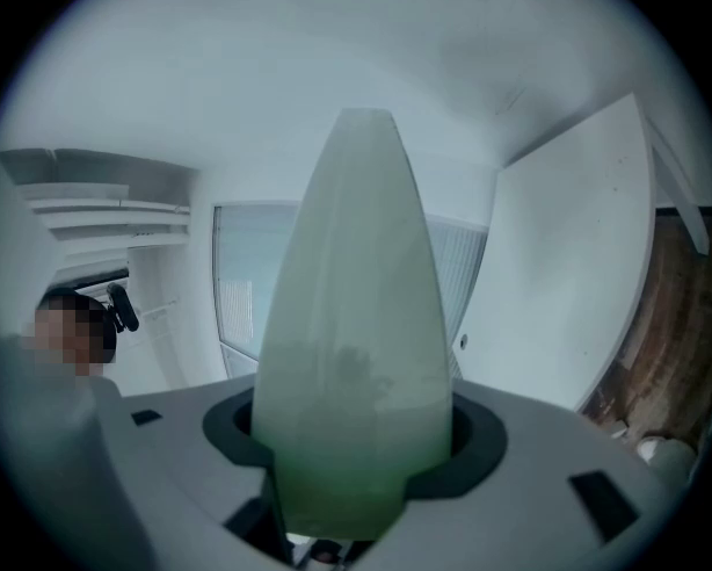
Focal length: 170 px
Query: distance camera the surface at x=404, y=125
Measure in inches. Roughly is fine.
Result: Somewhere near 22 in.
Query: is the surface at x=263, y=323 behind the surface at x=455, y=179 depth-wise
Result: Yes
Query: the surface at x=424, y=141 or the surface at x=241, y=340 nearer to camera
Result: The surface at x=424, y=141 is closest.
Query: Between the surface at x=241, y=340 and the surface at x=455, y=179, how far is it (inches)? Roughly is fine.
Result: Roughly 66 in in a straight line.
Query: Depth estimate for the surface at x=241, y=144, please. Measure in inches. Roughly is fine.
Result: 29 in.
